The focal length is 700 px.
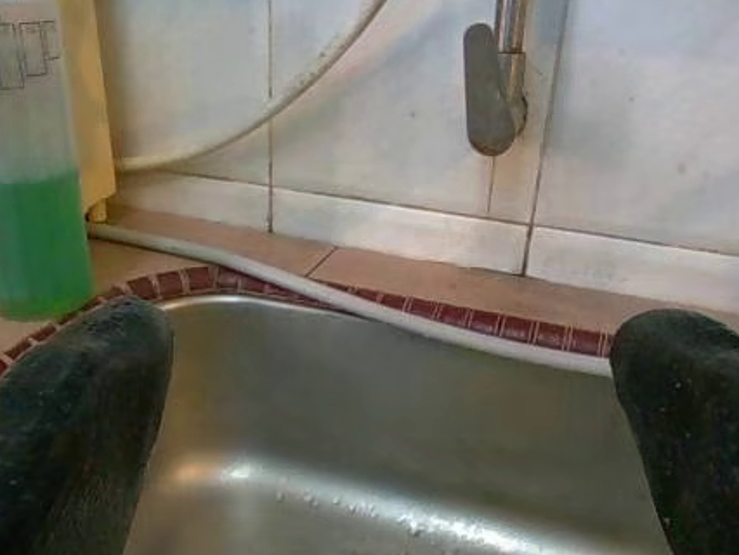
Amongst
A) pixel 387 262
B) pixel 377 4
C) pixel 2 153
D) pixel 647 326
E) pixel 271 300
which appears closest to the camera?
pixel 647 326

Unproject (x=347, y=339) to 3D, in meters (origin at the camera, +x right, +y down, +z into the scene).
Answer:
(-0.014, 0.038, 0.429)

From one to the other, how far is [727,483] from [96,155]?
19.24 inches

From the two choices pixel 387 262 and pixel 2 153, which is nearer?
pixel 2 153

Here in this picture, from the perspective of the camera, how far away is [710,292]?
0.443m

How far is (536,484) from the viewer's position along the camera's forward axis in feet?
1.382

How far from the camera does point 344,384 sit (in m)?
0.440

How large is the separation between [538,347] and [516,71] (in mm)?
154

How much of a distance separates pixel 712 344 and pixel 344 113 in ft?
1.356

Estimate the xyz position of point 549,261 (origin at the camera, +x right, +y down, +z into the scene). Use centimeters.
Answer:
(11.8, -1.1, 46.8)

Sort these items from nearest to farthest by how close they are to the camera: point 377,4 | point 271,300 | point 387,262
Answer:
1. point 377,4
2. point 271,300
3. point 387,262

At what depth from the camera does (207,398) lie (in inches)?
18.01

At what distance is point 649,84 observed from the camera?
1.357ft

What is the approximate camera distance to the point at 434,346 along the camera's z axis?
41.2 cm

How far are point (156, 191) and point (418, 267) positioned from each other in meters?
0.221

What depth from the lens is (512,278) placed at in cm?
47.1

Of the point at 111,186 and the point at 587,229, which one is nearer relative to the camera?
the point at 587,229

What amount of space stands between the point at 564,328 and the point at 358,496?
0.173 metres

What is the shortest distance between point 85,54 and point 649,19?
357 mm

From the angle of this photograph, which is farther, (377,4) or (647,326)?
(377,4)

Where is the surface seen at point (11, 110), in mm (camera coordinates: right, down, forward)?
(-180, -84, 338)

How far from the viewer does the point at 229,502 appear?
1.511ft

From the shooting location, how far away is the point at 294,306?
435mm
